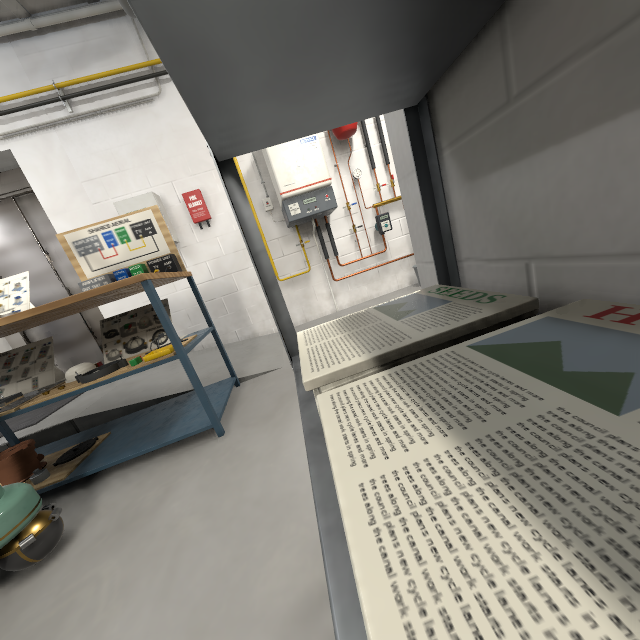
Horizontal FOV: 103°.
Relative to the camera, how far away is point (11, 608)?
0.752 meters

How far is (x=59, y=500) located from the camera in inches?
46.66

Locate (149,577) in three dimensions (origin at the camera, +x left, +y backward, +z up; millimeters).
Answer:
(483, -710, -729)

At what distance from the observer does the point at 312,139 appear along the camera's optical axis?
2.227m

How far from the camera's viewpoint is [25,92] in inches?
82.57

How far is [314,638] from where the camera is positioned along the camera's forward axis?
1.622 ft

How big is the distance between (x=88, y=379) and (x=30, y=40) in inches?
122.07

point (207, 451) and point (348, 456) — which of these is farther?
point (207, 451)

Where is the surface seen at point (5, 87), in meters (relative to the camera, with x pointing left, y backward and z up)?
(2.671, -2.127, 1.975)

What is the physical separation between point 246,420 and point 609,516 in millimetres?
1416

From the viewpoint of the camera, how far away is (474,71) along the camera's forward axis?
0.344 metres

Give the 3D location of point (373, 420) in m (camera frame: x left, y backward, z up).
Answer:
(-0.038, -0.176, -0.071)

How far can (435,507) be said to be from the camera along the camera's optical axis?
0.111 m

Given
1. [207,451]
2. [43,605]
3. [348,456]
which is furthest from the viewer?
[207,451]

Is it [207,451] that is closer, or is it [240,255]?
[207,451]

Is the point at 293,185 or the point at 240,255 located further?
the point at 240,255

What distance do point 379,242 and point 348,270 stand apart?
19.08 inches

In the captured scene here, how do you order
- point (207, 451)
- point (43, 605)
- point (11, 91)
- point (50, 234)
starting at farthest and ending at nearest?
point (50, 234) > point (11, 91) > point (207, 451) > point (43, 605)

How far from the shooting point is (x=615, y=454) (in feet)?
0.356

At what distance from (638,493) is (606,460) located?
15 millimetres

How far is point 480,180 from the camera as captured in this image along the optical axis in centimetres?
39.3

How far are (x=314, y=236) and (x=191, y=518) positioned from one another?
249.9cm

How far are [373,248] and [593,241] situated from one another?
2755 mm
